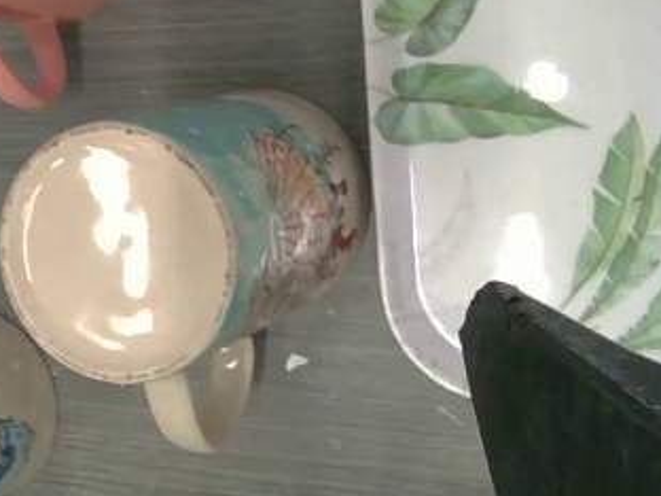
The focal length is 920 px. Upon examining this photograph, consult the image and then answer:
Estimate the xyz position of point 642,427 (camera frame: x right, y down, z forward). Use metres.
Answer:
(0.030, 0.017, 0.095)

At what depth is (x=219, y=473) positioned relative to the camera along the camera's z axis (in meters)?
0.407

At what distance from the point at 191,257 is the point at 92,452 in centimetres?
21.2

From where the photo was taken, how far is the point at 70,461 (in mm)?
424

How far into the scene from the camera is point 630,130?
341mm

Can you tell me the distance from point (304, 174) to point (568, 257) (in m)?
0.112

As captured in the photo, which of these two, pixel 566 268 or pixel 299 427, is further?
pixel 299 427

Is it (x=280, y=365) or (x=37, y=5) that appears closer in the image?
(x=37, y=5)

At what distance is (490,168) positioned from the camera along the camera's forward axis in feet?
1.164

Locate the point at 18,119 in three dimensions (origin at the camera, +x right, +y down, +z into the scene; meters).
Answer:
(-0.143, -0.058, 0.402)

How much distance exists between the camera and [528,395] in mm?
125

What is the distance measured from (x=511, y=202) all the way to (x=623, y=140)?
4.5cm

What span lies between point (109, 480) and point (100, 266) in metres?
0.202

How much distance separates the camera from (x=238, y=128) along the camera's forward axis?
0.277 metres

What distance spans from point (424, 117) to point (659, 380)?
10.23 inches

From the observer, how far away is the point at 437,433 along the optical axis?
38.1 centimetres

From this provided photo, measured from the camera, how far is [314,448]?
0.394 m

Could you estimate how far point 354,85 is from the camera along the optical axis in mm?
366

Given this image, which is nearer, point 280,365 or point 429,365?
point 429,365

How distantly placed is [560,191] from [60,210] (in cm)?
18.8

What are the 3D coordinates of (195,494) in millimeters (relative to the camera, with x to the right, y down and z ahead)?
(-61, 110, 411)
